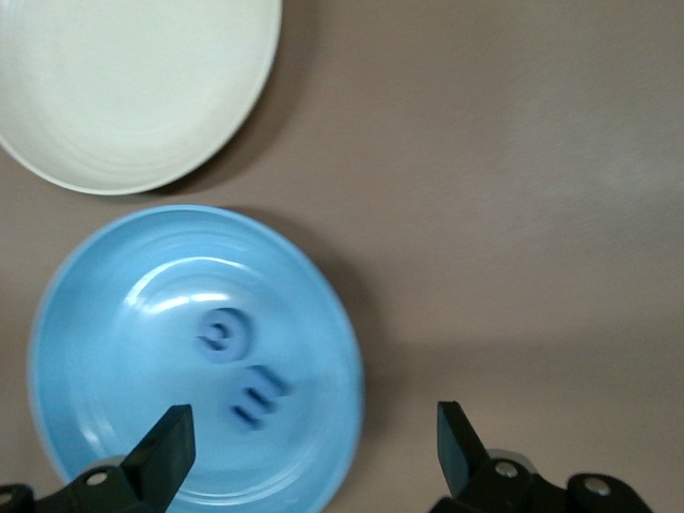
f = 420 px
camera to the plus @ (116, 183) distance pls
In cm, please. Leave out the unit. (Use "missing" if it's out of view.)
missing
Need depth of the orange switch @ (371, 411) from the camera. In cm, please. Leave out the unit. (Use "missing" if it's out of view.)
missing
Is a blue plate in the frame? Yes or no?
yes
